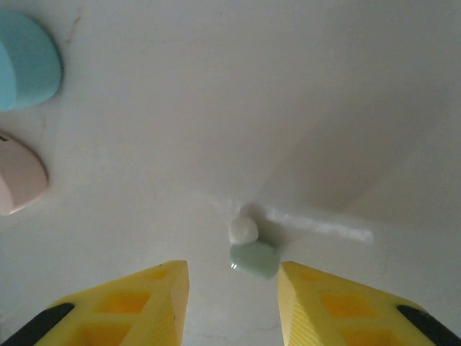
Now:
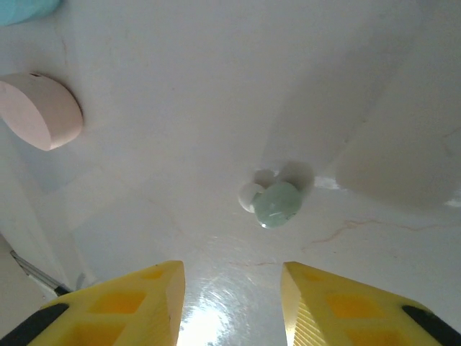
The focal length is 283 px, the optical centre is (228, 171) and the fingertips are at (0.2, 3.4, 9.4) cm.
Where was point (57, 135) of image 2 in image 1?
[20, 200]
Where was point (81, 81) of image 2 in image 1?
[54, 153]
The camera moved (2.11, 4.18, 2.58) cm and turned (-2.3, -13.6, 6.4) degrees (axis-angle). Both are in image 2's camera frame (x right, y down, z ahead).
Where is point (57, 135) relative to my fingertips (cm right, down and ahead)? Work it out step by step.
In image 1: (20, 200)
Lens distortion: small
Without the rotation = (20, 200) rotated by (2.3, 13.6, -6.4) degrees = (113, 202)
Disparity in y = 202 − 135 = 67 px
Pixels from centre = 202 − 171 = 31 px
Depth = (focal length × move down − pixels from centre × move ahead) / disparity = (283 × 4.18 − 31 × 2.58) / 67 = (1182.94 − 79.98) / 67 = 1102.96 / 67 = 16.5 cm
Right of the camera = (x − centre x) × depth / focal length = (57 − 228) × 16.5 / 283 = -10.0 cm
Down from the camera = (y − centre y) × depth / focal length = (135 − 171) × 16.5 / 283 = -2.1 cm
Offset = (right, down, depth) − fingertips = (-10.0, -2.1, 16.5) − (0.2, 3.4, 9.4) = (-10.2, -5.5, 7.1) cm
If I closed now, would that point be between the fingertips? no
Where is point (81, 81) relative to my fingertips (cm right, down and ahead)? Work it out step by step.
In image 1: (54, 153)
Lens distortion: small
Without the rotation = (54, 153) rotated by (2.3, 13.6, -6.4) degrees = (134, 158)
Disparity in y = 158 − 81 = 77 px
Pixels from centre = 158 − 171 = -13 px
Depth = (focal length × move down − pixels from centre × move ahead) / disparity = (283 × 4.18 − (-13) × 2.58) / 77 = (1182.94 − (-33.54)) / 77 = 1216.48 / 77 = 15.8 cm
Right of the camera = (x − centre x) × depth / focal length = (81 − 228) × 15.8 / 283 = -8.2 cm
Down from the camera = (y − centre y) × depth / focal length = (81 − 171) × 15.8 / 283 = -5.0 cm
Offset = (right, down, depth) − fingertips = (-8.2, -5.0, 15.8) − (0.2, 3.4, 9.4) = (-8.4, -8.4, 6.4) cm
If I closed now, would that point be between the fingertips? no
